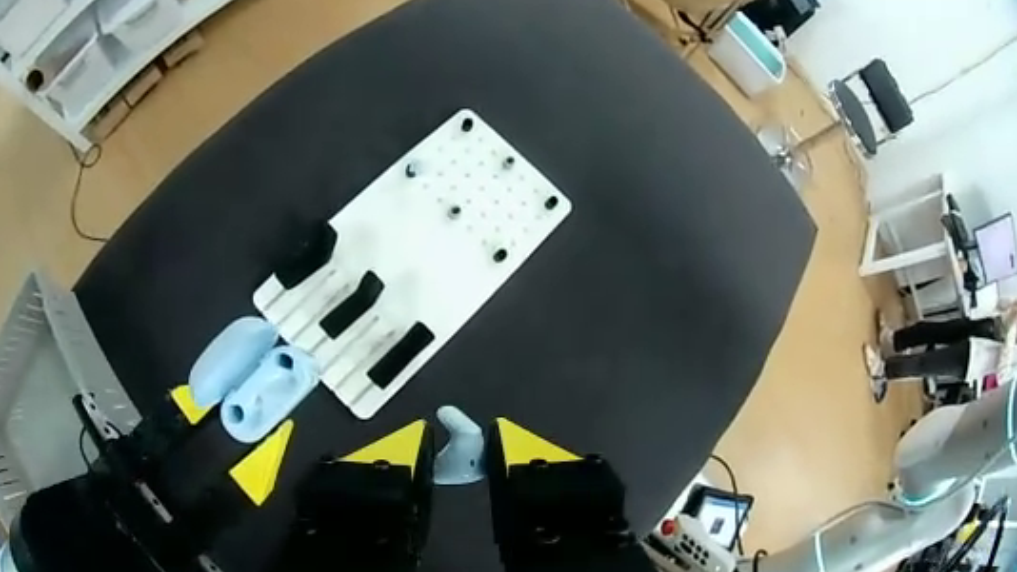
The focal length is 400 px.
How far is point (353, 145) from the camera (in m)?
0.391
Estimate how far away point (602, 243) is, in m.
0.415
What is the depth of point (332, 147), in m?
0.387
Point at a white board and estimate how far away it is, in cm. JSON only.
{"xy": [446, 225], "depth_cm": 38.4}
